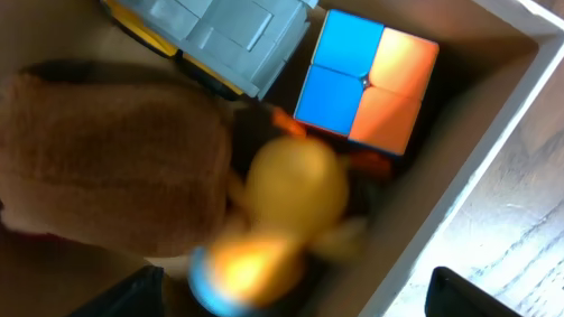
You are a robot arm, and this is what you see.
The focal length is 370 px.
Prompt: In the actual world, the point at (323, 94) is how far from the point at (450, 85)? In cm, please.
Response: 7 centimetres

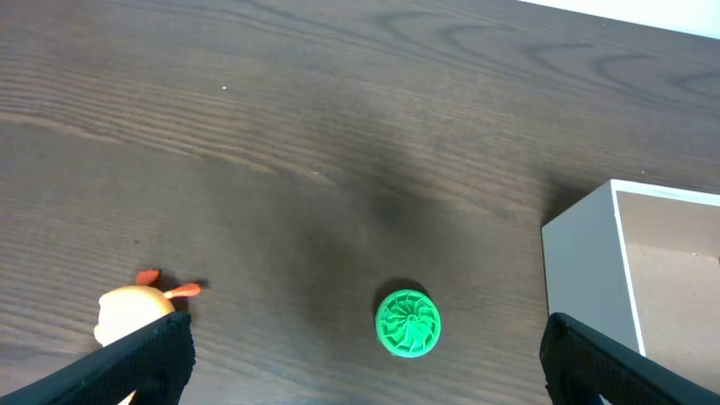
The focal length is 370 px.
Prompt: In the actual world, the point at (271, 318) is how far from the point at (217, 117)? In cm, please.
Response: 22 centimetres

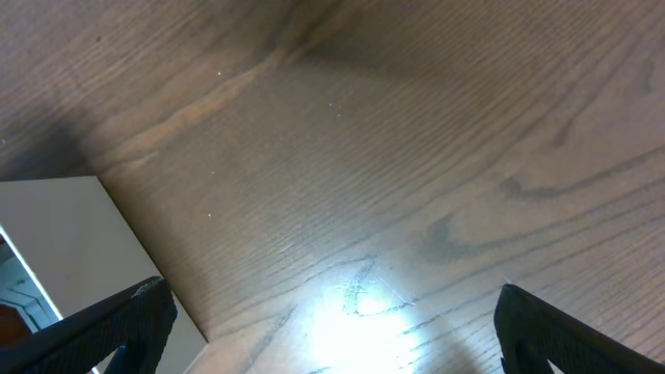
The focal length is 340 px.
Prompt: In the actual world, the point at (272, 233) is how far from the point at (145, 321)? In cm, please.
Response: 21 centimetres

